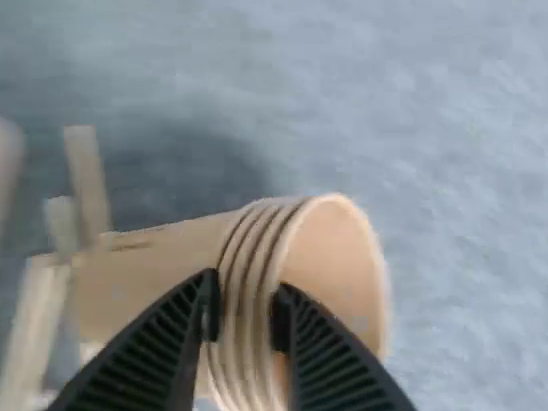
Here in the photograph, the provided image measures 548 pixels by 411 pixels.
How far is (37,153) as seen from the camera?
0.204 meters

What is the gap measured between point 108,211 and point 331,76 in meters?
0.121

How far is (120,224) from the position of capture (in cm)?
20.6

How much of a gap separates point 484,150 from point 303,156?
8.6 cm

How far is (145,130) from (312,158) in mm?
78

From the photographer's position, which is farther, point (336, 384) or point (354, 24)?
point (354, 24)

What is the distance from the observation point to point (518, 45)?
0.714 ft

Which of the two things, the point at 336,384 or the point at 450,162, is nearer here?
the point at 336,384

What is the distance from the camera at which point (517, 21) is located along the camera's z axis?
0.715ft

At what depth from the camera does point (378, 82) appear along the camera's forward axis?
214 millimetres

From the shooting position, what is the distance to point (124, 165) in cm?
20.6

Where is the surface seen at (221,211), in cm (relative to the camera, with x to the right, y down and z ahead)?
(-2.4, 0.3, 20.8)

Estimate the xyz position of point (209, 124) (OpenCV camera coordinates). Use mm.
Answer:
(-30, -38, 209)

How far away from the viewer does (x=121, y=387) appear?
0.082 m

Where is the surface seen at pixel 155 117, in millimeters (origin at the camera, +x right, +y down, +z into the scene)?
(-55, -41, 208)

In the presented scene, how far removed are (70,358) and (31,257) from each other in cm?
4.9

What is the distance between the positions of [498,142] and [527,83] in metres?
0.032

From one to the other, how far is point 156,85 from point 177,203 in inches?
2.19

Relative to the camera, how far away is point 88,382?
0.084 metres

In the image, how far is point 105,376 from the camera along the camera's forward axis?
8.5 centimetres

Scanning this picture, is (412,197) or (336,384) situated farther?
(412,197)
